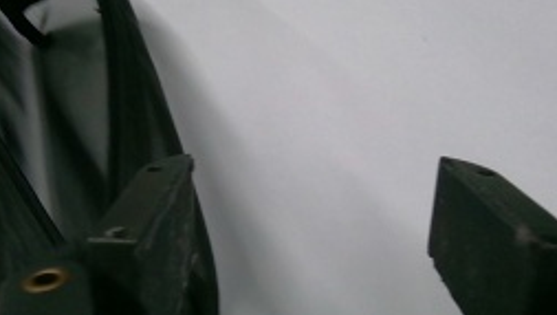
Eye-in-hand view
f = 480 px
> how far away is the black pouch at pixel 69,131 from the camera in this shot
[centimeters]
23.1 centimeters or so.
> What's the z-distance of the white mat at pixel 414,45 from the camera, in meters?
Somewhere near 0.262 meters.
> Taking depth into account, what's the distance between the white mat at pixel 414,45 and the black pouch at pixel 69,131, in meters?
The distance is about 0.186 meters.
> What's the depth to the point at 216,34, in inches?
10.6 inches from the camera.
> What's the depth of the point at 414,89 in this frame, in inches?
9.7 inches.
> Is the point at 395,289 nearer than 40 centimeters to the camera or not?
yes
